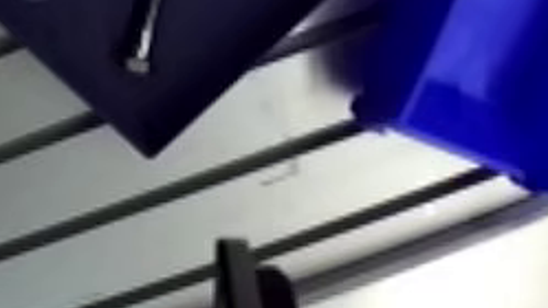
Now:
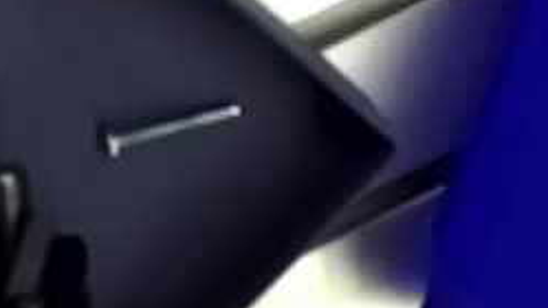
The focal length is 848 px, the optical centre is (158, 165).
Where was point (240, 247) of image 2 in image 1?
[265, 30]
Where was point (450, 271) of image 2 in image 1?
[378, 58]
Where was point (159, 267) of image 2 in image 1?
[219, 41]
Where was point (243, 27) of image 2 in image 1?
out of view
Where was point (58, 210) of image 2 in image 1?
[169, 0]
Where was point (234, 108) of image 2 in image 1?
out of view
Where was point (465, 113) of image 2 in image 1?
out of view
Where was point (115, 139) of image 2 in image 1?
out of view
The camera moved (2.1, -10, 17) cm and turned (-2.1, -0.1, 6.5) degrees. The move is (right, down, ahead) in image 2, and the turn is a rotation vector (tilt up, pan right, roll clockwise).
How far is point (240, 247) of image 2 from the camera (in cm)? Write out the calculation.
Same point in image 1: (265, 30)
Lens distortion: small
Corrected for the turn = (265, 30) rotated by (2.1, 0.1, -6.5) degrees = (249, -13)
Parallax in y = -13 − 247 = -260 px
Pixels from centre = -13 − 165 = -178 px
Depth = (focal length × move down − pixels from centre × move ahead) ÷ parallax = (848 × (-10) − (-178) × 17) ÷ (-260) = (-8480 − (-3026)) ÷ (-260) = -5454 ÷ (-260) = 21.0 cm
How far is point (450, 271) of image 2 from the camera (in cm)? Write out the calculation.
Same point in image 1: (378, 58)
Lens distortion: too large to triangulate
Estimated depth ≈ 20.1 cm
